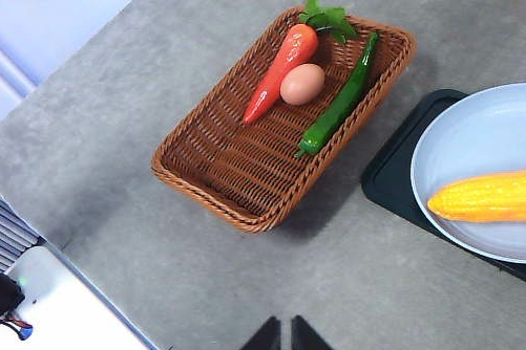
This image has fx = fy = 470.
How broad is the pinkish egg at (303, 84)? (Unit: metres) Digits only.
0.051

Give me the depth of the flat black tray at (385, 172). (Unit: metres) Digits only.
0.504

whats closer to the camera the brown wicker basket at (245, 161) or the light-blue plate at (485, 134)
light-blue plate

